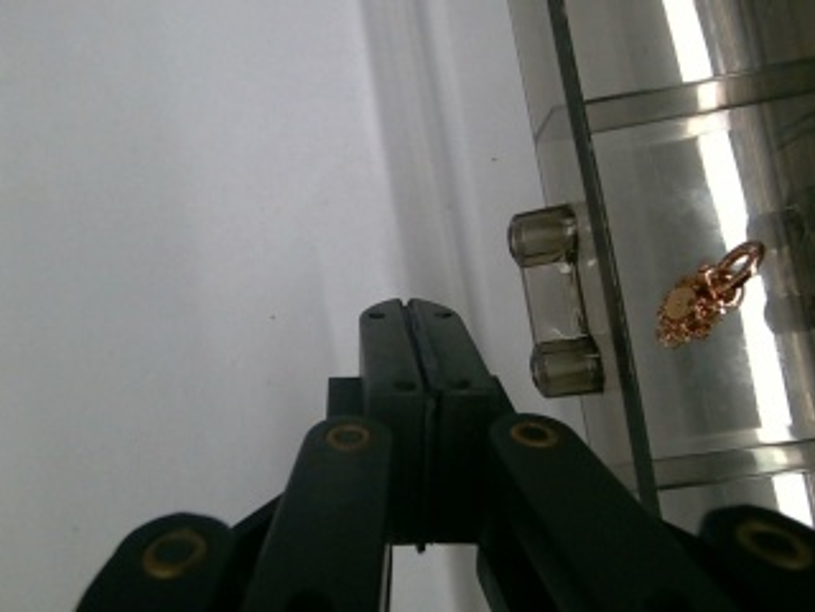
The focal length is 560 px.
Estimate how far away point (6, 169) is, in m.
0.158
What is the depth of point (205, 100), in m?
0.157
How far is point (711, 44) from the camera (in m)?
0.152
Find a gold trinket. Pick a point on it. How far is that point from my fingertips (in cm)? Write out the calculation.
Where the fingertips would meet: pixel (401, 338), depth ~ 11.2 cm
Gold trinket: pixel (706, 294), depth ~ 14.7 cm
Ahead = object depth - fingertip depth = 14.7 - 11.2 = 3.5 cm
Right of the fingertips ~ 8.5 cm
Down from the fingertips ~ -0.9 cm
Straight-line distance = sqrt(ahead**2 + right**2 + down**2) = sqrt(3.5**2 + 8.5**2 + (-0.9)**2) = 9.2 cm
